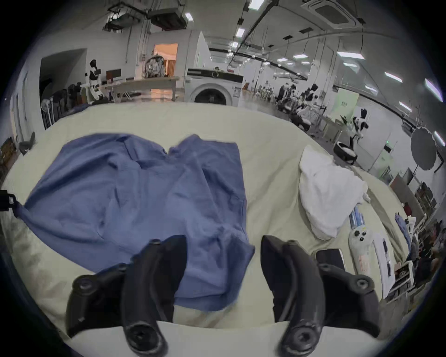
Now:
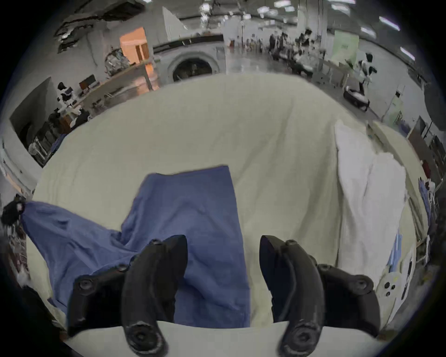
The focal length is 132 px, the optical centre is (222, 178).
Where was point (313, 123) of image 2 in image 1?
[288, 143]
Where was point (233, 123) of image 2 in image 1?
[240, 131]
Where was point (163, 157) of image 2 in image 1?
[199, 133]
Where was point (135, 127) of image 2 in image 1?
[176, 117]
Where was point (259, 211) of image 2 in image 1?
[251, 161]
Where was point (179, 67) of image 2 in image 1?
[201, 94]
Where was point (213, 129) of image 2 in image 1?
[229, 131]
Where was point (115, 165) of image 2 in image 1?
[161, 129]
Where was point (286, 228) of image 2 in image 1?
[265, 170]
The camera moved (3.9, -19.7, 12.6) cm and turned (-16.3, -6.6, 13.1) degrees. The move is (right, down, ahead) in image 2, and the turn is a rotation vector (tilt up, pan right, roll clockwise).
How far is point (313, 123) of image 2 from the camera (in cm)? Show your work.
In image 1: (288, 143)
Lens distortion: too large to triangulate
Estimated depth ≈ 26.8 cm
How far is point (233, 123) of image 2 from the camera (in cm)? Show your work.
In image 1: (240, 131)
Lens distortion: small
With the camera's turn undone = (240, 131) rotated by (16.3, 6.6, -13.1) degrees = (242, 76)
Parallax in y = 76 - 123 = -47 px
Pixels from centre = 76 - 178 = -102 px
Depth = (focal length · move down - pixels from centre · move ahead) / parallax = (132 · (-19.7) - (-102) · 12.6) / (-47) = (-2600.4 - (-1285.2)) / (-47) = -1315.2 / (-47) = 28.0 cm
